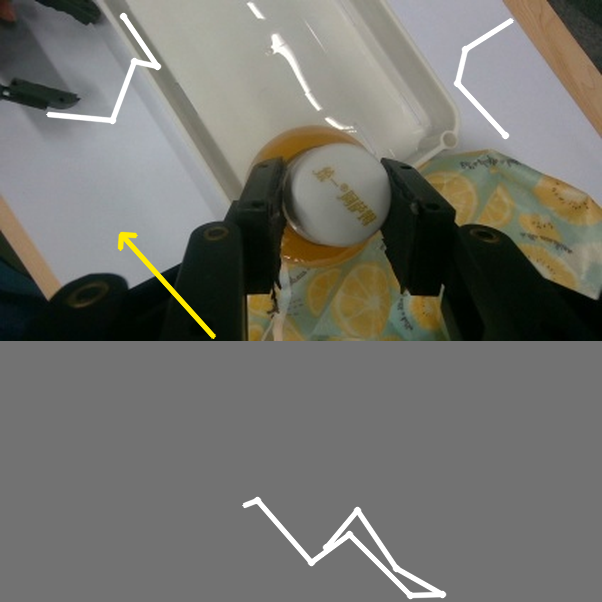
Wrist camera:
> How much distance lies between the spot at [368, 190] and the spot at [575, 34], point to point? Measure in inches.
Approximately 57.1in
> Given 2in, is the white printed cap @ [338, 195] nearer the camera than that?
No
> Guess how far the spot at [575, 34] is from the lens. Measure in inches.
Approximately 42.5in
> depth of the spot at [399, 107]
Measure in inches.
Approximately 11.6in
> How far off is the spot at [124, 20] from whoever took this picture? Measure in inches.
Approximately 10.4in
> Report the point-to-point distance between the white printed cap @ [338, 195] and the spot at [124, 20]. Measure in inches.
Approximately 10.8in
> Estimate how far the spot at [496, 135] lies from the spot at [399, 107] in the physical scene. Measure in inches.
Approximately 4.2in
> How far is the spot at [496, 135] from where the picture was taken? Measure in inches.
Approximately 12.1in
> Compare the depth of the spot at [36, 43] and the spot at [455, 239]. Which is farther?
The spot at [36, 43]
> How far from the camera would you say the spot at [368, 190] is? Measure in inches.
Approximately 3.6in
